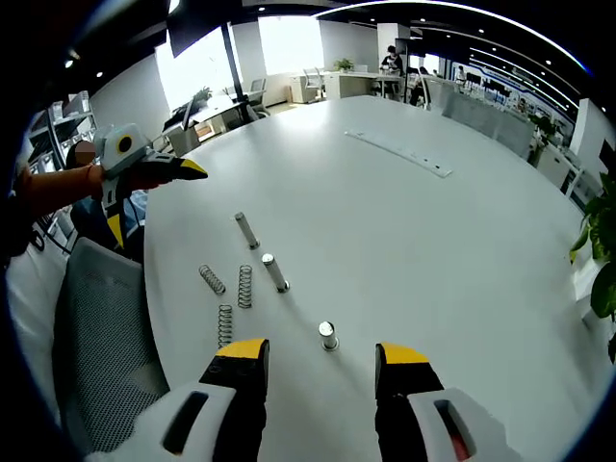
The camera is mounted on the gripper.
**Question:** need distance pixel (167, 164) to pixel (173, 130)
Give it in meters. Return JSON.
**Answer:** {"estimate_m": 2.010}

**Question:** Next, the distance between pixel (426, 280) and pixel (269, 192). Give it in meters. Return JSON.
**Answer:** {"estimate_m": 0.290}

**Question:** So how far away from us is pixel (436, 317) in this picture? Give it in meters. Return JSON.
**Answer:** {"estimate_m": 0.187}

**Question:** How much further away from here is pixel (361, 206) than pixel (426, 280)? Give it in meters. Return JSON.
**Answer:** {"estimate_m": 0.089}

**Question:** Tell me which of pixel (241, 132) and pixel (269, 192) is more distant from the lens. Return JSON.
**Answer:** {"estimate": "pixel (241, 132)"}

